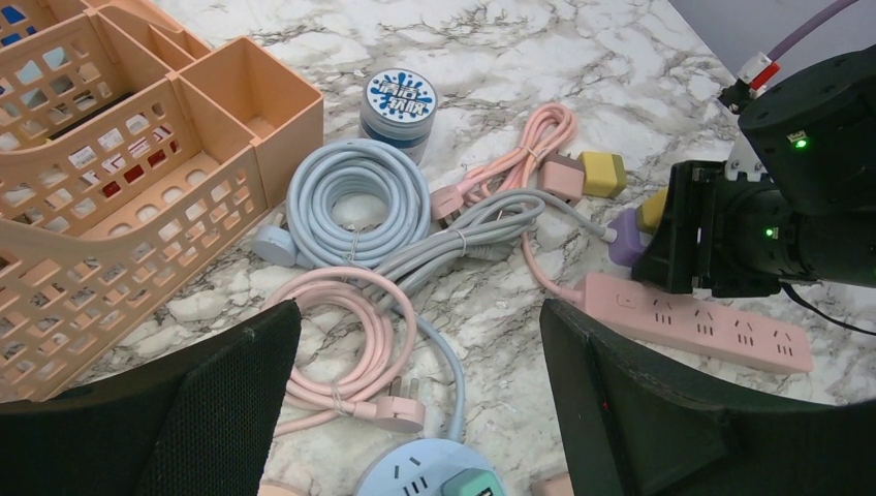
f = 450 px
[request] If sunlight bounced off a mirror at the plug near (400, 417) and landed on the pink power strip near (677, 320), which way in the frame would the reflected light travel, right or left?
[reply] right
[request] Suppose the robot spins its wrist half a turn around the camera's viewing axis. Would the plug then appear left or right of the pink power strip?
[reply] right
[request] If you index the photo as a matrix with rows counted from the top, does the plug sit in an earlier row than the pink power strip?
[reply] no
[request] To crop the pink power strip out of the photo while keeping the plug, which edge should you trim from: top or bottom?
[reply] top
